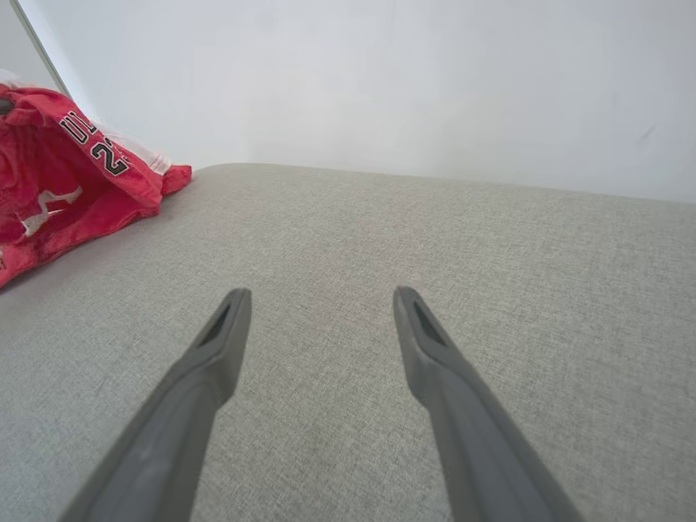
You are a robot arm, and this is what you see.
Query: Estimate the camera's range to the surface at column 48, row 467.
Result: ~17 cm
Query: Say the depth of the surface at column 58, row 396.
Result: ~20 cm
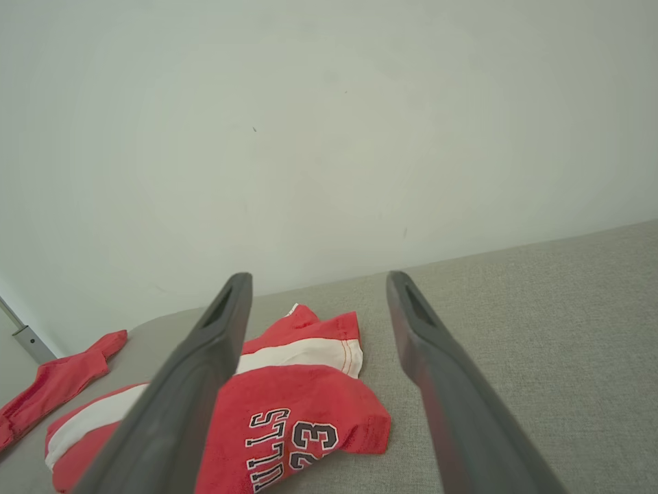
Query: Estimate the camera's range to the surface at column 429, row 241.
Result: ~56 cm
Query: Say the depth of the surface at column 235, row 129.
Result: ~57 cm
